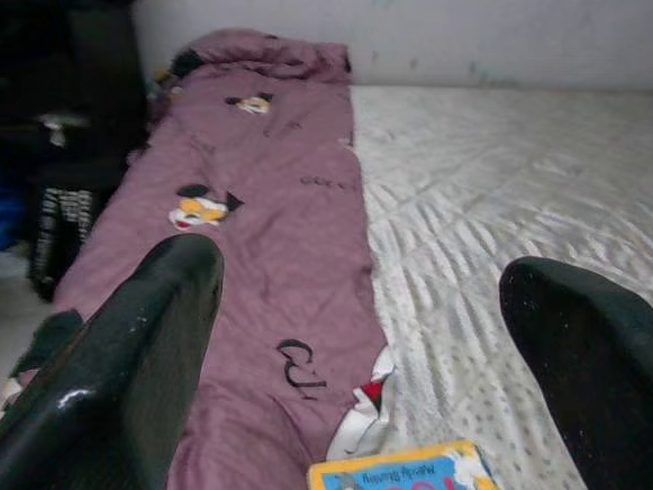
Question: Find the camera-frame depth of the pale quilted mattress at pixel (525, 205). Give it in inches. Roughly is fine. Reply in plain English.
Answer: From the lens, the pale quilted mattress at pixel (525, 205) is about 32 inches away.

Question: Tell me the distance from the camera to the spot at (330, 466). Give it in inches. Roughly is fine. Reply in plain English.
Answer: From the look of it, the spot at (330, 466) is 16 inches from the camera.

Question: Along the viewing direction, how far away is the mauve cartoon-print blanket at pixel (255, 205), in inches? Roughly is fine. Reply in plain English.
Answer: The estimated depth of the mauve cartoon-print blanket at pixel (255, 205) from the camera is 29 inches.

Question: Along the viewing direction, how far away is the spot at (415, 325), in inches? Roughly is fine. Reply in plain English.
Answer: Looking through the camera, the spot at (415, 325) is about 22 inches away.

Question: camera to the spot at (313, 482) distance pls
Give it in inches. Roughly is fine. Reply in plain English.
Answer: The spot at (313, 482) sits 16 inches from the camera.

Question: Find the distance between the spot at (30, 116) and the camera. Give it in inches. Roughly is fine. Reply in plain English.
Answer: The distance from the camera to the spot at (30, 116) is 40 inches.

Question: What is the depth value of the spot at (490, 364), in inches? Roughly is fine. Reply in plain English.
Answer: The spot at (490, 364) sits 20 inches from the camera.

